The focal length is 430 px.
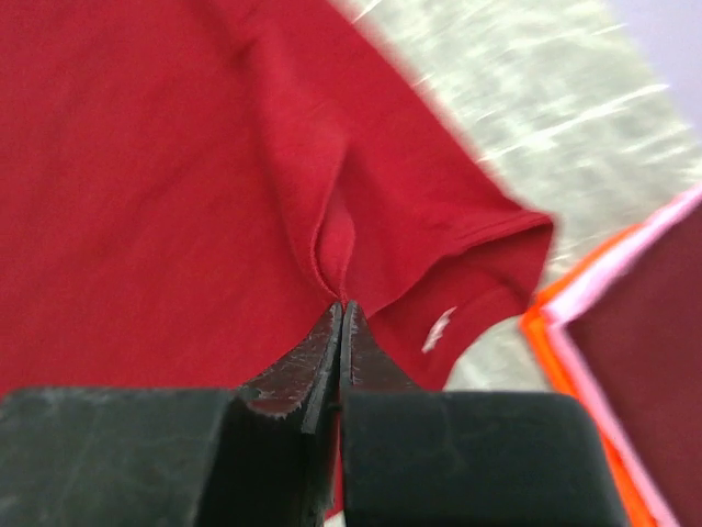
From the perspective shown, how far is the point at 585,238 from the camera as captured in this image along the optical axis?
1.171ft

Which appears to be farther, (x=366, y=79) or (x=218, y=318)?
(x=366, y=79)

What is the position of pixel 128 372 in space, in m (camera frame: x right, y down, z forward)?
(-0.132, 0.064, 0.245)

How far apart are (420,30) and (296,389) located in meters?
0.329

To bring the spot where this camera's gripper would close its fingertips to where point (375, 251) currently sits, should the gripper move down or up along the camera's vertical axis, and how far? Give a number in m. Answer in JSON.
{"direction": "up", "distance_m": 0.025}

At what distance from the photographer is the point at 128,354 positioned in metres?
0.245

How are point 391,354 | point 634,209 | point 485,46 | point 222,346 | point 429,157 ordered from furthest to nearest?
point 634,209, point 485,46, point 429,157, point 391,354, point 222,346

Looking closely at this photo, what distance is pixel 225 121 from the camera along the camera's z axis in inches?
10.76

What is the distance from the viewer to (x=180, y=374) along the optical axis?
0.253 m

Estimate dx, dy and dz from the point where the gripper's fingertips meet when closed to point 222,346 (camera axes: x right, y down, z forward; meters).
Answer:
(-0.078, 0.033, 0.110)

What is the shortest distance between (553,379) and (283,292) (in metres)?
0.209

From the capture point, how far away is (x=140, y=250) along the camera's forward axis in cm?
25.4

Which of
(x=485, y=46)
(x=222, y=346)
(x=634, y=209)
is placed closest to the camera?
(x=222, y=346)

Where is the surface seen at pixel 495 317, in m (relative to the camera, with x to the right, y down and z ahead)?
(0.099, 0.041, 0.315)

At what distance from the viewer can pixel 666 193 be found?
39.0 cm

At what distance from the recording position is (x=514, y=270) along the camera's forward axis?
0.320m

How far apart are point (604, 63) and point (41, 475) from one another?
1.550 feet

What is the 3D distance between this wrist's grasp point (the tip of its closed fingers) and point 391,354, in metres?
0.150

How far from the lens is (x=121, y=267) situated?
25.0 cm

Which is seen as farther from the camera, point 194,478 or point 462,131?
point 462,131

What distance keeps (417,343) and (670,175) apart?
300 mm

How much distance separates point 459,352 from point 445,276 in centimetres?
5.5

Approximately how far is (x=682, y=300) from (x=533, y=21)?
0.254 m

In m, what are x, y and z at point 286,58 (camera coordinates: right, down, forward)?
(-0.049, -0.136, 0.289)

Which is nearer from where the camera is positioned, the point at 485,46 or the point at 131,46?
the point at 131,46

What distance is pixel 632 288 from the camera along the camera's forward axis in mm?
289

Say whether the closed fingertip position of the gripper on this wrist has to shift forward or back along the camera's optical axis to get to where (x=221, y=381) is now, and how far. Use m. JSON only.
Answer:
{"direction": "forward", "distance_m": 0.109}
